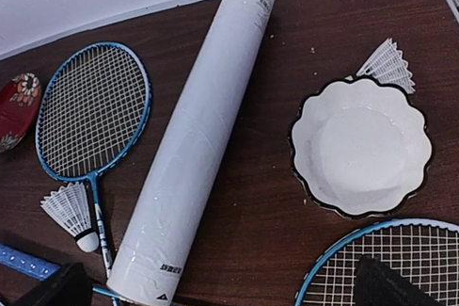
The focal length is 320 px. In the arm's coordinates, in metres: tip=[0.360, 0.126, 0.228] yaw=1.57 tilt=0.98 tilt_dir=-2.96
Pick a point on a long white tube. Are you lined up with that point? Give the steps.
Long white tube: pixel (154, 247)
Going straight down, the gripper lands at: (283, 283)
Gap right in the image ≈ -0.105 m
Gap up in the image ≈ 0.035 m
Image right, in the arm's axes = (cos(yaw), sin(yaw)) = (cos(1.57), sin(1.57)) = (0.001, 1.000)
Image up, in the arm's axes = (-sin(yaw), cos(yaw)) = (-1.000, 0.001)
Move = gap right * image right + gap up * image up = -0.105 * (0.001, 1.000) + 0.035 * (-1.000, 0.001) = (-0.035, -0.105) m
New position = tip + move = (0.360, 0.126) + (-0.035, -0.105) = (0.325, 0.021) m
Distance to move = sqrt((-0.035)^2 + (-0.105)^2) = 0.111 m
Lined up (within 0.02 m)? 0.111 >= 0.02, so no
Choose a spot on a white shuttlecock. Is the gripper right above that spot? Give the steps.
White shuttlecock: pixel (67, 205)
Going straight down, the gripper lands at: (283, 283)
Gap right in the image ≈ -0.230 m
Gap up in the image ≈ 0.082 m
Image right, in the arm's axes = (cos(yaw), sin(yaw)) = (cos(1.57), sin(1.57)) = (0.001, 1.000)
Image up, in the arm's axes = (-sin(yaw), cos(yaw)) = (-1.000, 0.001)
Move = gap right * image right + gap up * image up = -0.230 * (0.001, 1.000) + 0.082 * (-1.000, 0.001) = (-0.082, -0.230) m
New position = tip + move = (0.360, 0.126) + (-0.082, -0.230) = (0.278, -0.104) m
Distance to move = sqrt((-0.082)^2 + (-0.230)^2) = 0.244 m
Lined up (within 0.02 m)? 0.244 >= 0.02, so no
